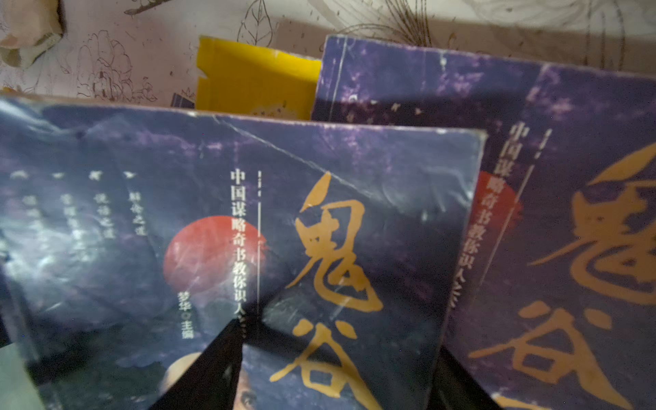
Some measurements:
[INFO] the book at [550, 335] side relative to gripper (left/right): right
